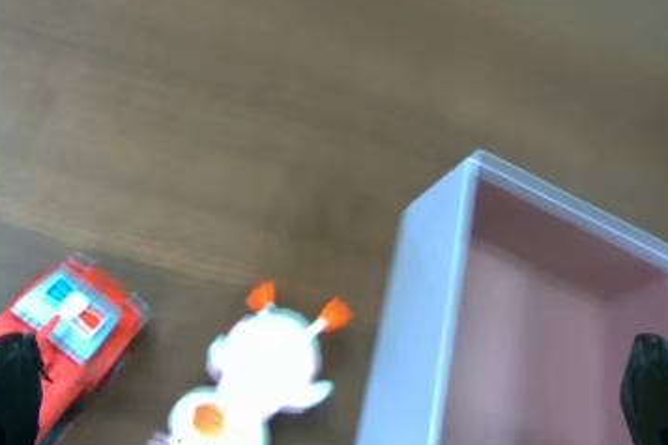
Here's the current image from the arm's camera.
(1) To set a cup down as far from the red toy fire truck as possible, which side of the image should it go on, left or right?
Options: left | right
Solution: right
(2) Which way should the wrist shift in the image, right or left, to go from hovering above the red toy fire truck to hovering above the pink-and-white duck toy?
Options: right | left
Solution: right
